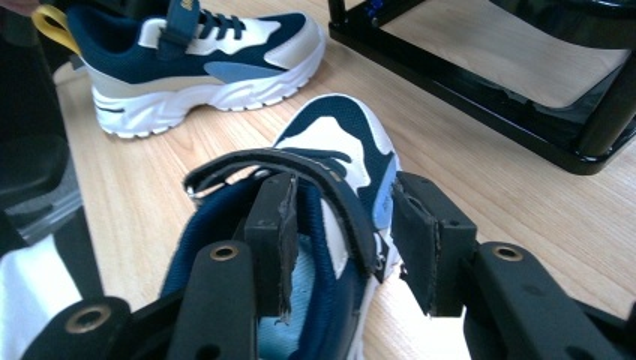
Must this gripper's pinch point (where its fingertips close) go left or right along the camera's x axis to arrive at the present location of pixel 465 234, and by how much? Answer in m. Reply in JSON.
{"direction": "right", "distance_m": 0.024}

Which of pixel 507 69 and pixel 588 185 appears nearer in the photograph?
pixel 588 185

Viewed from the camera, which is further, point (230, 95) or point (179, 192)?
point (230, 95)

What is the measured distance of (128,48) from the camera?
26.2 centimetres

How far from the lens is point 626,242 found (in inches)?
6.78

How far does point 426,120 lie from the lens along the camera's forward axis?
0.820 feet

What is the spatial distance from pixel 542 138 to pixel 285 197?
0.647 feet

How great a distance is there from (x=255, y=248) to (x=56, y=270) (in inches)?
13.37

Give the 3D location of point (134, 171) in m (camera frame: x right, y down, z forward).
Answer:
(-0.159, -0.008, 0.282)

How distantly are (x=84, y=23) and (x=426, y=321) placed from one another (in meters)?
0.321

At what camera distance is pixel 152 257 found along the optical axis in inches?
8.93

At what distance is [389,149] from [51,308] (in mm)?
324

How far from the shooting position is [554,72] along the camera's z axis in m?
0.253

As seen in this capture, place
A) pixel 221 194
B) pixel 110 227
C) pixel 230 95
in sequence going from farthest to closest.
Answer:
pixel 230 95 → pixel 110 227 → pixel 221 194

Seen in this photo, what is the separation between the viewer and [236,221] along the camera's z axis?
0.116 meters

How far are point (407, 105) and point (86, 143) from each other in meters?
0.309

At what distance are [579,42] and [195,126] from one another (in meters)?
0.279

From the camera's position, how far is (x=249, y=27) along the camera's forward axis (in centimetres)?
28.1

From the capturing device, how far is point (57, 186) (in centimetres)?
35.3

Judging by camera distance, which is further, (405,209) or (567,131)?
(567,131)

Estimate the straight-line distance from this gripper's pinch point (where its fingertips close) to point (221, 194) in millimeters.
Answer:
42

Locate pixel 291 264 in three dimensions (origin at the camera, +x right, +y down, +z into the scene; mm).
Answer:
(-6, 22, 85)

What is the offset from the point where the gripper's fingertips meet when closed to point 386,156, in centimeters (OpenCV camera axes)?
(3.0, -2.2, 7.0)

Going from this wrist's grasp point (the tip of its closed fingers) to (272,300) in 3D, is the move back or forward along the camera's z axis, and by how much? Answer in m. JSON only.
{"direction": "back", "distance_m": 0.035}

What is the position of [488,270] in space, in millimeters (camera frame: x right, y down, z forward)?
(34, 18, 64)

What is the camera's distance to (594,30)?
141 mm

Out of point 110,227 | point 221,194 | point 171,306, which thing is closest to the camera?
point 171,306
